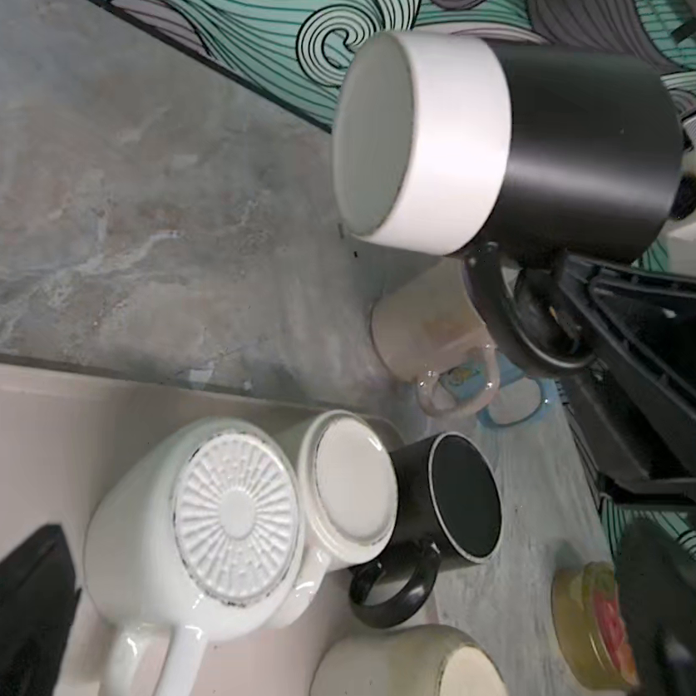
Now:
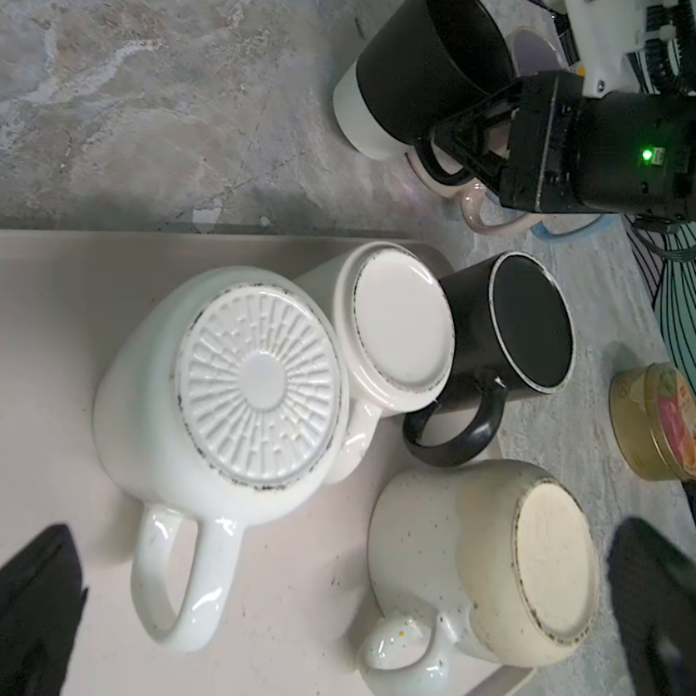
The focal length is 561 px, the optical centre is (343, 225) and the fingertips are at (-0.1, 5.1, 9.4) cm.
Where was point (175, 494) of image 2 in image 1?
[154, 603]
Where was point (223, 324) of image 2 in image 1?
[212, 461]
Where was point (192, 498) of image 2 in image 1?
[169, 605]
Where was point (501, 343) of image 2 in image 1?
[437, 511]
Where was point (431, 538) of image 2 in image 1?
[364, 694]
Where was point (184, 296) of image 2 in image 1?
[184, 436]
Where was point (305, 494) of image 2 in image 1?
[260, 618]
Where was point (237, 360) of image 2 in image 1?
[219, 492]
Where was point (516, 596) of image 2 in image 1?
out of view
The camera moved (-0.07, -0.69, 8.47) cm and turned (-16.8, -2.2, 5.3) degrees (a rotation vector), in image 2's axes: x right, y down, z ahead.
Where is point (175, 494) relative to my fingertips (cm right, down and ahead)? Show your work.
In image 1: (154, 603)
Lens distortion: small, but non-square pixels can throw off triangulation
Estimated depth ≈ 19.3 cm
Right of the camera ≈ -5.8 cm
Down from the camera ≈ 8.6 cm
Offset = (right, down, depth) - fingertips = (-5.8, 8.6, 19.3) - (-0.1, 5.1, 9.4) = (-5.7, 3.5, 9.9) cm
If I closed now, would that point be between the fingertips? no
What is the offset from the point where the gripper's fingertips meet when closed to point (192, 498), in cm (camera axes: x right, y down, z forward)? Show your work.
In image 1: (169, 605)
Lens distortion: small, but non-square pixels can throw off triangulation
Estimated depth ≈ 19.1 cm
Right of the camera ≈ -5.1 cm
Down from the camera ≈ 8.7 cm
Offset = (right, down, depth) - fingertips = (-5.1, 8.7, 19.1) - (-0.1, 5.1, 9.4) = (-5.0, 3.6, 9.7) cm
If I closed now, would that point be between the fingertips? no
